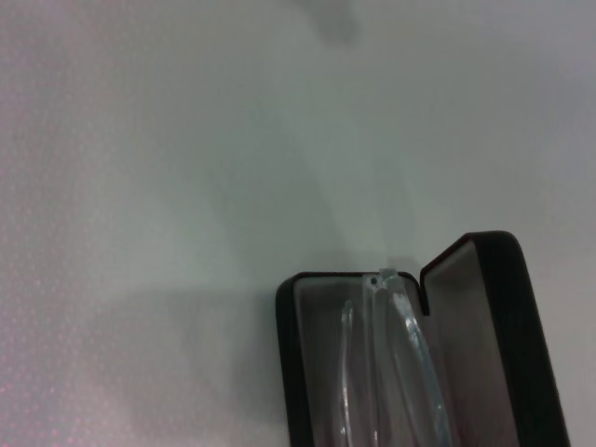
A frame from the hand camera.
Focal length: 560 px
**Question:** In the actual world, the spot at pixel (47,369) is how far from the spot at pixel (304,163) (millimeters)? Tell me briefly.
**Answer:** ~132 mm

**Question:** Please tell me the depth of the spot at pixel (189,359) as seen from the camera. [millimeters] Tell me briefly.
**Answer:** Its depth is about 204 mm.

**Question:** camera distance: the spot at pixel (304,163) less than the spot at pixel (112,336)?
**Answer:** no

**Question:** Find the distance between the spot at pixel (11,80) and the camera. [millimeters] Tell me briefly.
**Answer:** Roughly 204 mm.

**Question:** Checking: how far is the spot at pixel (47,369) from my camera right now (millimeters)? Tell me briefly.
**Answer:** Depth: 183 mm.

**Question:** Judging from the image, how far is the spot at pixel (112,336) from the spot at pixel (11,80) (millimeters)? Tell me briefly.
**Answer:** Around 99 mm, point to point.

